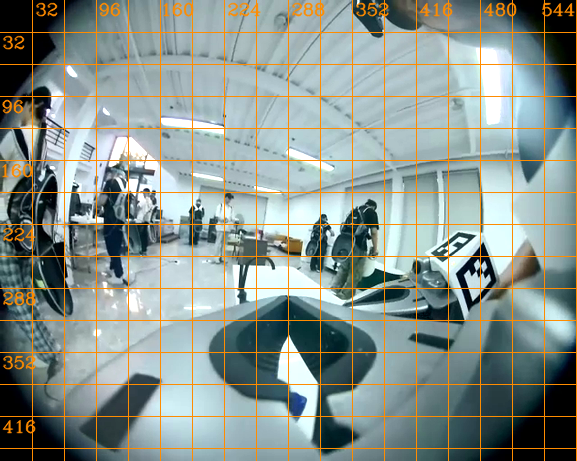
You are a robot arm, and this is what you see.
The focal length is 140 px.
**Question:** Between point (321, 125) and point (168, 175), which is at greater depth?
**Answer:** Point (168, 175)

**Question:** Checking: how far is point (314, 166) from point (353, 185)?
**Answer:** About 4.4 feet

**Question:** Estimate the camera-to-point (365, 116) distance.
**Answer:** About 5.4 feet

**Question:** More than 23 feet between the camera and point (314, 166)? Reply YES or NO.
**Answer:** NO

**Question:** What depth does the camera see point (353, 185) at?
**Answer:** About 12.7 feet

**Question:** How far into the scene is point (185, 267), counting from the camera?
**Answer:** About 7.8 feet

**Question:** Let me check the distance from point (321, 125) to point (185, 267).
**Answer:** About 12.7 feet

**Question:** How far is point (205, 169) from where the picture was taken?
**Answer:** About 14.5 feet

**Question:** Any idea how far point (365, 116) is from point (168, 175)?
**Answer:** About 23.1 feet

